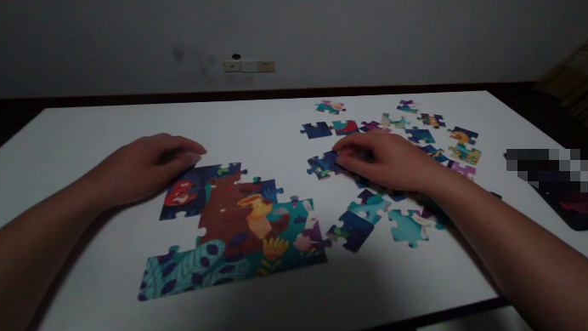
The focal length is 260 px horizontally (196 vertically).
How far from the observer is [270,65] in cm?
132.9

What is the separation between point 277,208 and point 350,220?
3.69 inches

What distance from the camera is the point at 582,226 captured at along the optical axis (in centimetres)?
32.0

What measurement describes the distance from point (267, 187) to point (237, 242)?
0.088m

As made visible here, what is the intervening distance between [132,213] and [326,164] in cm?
24.7

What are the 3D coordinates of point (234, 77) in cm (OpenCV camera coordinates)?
(-31.3, -60.5, 134.3)

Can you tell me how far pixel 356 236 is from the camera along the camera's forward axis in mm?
334

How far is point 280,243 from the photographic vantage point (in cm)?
33.6

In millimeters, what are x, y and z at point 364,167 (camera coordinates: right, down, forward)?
(90, 3, 335)

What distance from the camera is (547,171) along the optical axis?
35.4 cm

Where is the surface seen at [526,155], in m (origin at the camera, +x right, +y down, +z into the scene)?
(0.382, -0.017, 0.385)

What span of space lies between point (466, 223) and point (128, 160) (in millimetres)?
401

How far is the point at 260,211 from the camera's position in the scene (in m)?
0.362

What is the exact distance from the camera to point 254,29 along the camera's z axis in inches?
47.98

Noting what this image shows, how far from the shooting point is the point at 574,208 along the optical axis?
12.91 inches

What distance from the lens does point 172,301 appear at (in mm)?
311
